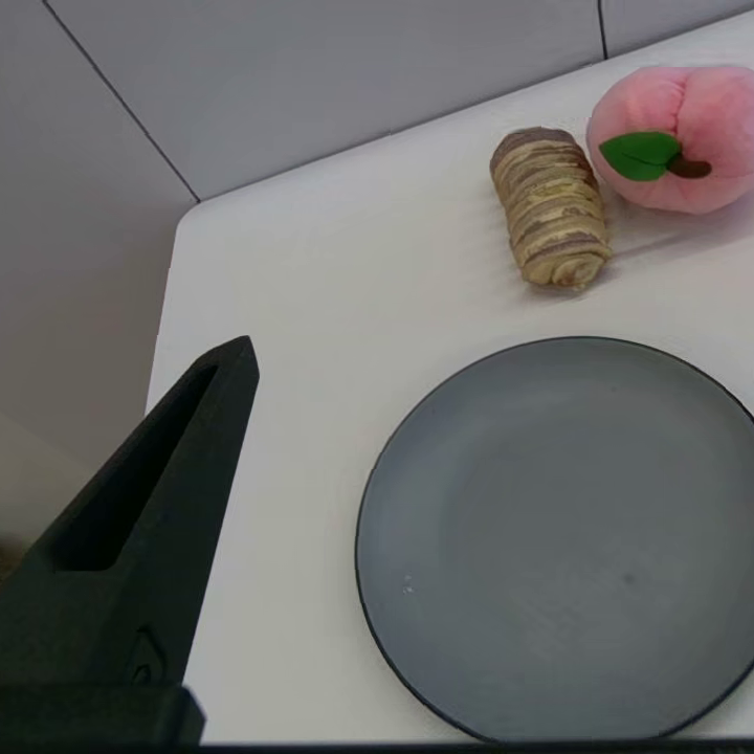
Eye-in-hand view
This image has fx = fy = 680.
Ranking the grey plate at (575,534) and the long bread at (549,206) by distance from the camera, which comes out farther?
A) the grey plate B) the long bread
B) the long bread
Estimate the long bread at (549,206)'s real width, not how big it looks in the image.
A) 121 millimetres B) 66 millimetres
B) 66 millimetres
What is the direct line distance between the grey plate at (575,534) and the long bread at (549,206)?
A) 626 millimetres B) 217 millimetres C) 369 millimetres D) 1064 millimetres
B) 217 millimetres
